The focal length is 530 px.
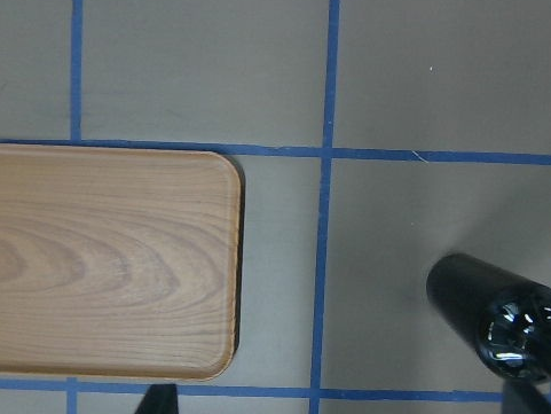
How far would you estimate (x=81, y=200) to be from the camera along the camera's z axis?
20.66 inches

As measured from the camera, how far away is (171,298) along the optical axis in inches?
20.82

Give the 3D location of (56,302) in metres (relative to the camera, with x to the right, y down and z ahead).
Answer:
(-0.216, 0.094, 0.533)

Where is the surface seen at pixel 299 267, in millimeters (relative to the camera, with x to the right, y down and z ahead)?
(24, 60, 524)

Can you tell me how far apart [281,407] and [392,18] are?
0.397 m

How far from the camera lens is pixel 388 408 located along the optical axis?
53.3 centimetres

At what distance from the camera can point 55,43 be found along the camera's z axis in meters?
0.515

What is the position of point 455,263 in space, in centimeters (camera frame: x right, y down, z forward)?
(16.7, 5.2, 48.9)

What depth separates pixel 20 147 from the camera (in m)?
0.522

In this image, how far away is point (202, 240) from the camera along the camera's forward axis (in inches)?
20.60

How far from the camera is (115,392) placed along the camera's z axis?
539 millimetres

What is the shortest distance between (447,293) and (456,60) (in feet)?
0.731

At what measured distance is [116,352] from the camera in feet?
1.755

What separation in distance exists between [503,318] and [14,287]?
44.8 centimetres

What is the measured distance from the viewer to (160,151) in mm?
517

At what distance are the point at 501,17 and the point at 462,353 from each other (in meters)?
0.331

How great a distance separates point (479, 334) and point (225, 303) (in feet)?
0.816

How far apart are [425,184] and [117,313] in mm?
329

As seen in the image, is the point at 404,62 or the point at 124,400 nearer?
the point at 404,62
